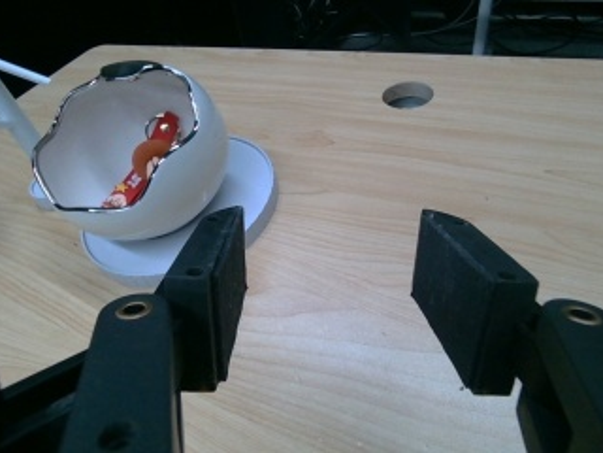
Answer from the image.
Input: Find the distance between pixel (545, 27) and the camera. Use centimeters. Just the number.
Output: 167.9
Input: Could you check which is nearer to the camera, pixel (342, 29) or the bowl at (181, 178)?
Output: bowl at (181, 178)
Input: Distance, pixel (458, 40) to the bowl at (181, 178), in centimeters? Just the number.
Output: 176.9
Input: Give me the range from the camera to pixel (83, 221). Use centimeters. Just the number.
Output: 26.6
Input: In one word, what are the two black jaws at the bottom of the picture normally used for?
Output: Gripping
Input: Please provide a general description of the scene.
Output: A light wooden table stands before a dark background in which some cables are visible. On the left, a white, egg-shaped container with a jagged, silver-edged opening rests by a round, pale base and holds a red strap-like item with a metal ring. Two black gripper fingers extend into view from the lower left and lower right.
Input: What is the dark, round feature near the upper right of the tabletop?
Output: It is a circular hole cut into the tabletop.
